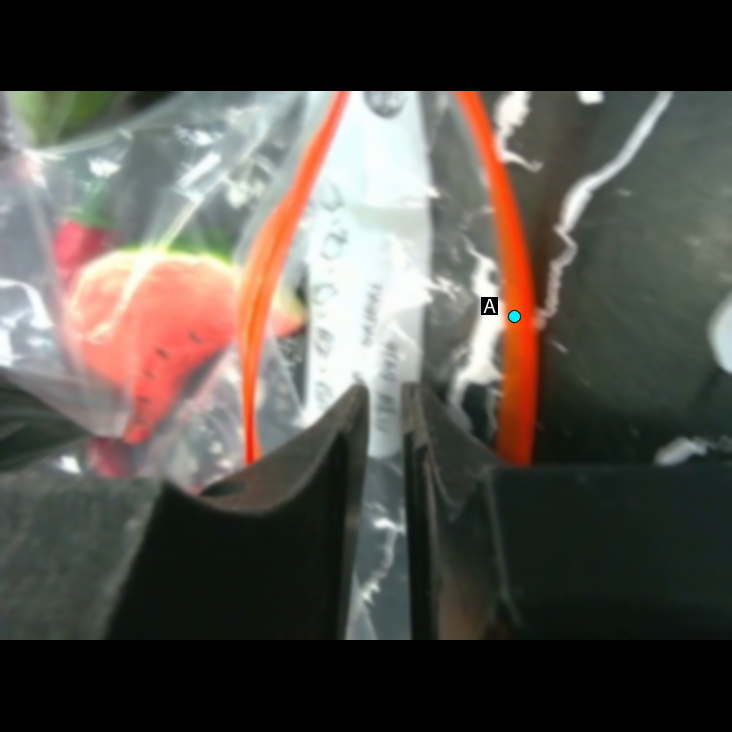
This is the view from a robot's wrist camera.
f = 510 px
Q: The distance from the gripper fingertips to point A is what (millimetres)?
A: 44
